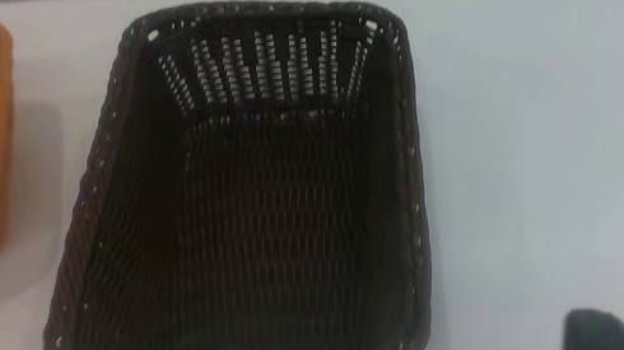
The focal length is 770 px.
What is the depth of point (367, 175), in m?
0.566
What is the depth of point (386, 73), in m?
0.549
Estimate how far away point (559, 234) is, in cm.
55.5
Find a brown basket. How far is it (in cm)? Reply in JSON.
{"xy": [245, 270], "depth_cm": 52.3}
